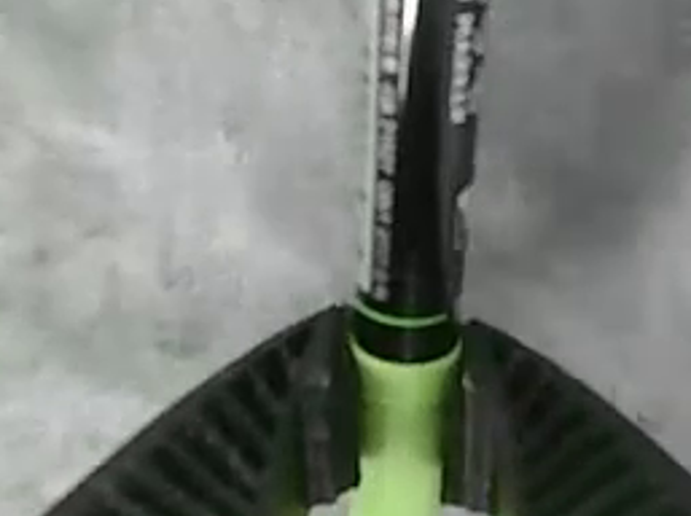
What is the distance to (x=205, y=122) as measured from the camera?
132 millimetres

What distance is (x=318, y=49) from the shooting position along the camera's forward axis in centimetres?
12.6

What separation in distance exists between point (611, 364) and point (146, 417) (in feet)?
0.183

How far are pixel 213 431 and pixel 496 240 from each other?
0.130 ft

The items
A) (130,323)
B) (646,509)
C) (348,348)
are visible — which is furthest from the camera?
(130,323)

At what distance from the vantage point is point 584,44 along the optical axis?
0.400 feet

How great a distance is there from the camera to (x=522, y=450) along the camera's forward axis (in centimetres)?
11.2

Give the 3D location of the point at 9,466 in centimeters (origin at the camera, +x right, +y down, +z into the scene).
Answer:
(-4.0, 2.5, 15.7)

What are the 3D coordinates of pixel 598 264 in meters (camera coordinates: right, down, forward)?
(0.028, 0.001, 0.134)

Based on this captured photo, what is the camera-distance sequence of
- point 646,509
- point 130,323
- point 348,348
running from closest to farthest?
point 646,509, point 348,348, point 130,323

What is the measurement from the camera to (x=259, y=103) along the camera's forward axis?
130 mm

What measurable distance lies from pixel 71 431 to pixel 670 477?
0.255 ft

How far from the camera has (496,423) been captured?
4.61 inches

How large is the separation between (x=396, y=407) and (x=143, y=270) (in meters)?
0.035

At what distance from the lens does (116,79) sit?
0.428 feet

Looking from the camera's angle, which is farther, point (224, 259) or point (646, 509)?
point (224, 259)

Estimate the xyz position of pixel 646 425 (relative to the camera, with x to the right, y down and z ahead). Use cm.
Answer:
(3.6, 2.0, 14.3)

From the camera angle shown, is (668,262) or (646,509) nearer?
(646,509)

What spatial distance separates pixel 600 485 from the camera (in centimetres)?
10.6

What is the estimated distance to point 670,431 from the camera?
0.470 feet

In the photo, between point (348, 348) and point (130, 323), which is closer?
point (348, 348)

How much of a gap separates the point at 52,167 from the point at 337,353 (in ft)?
0.128
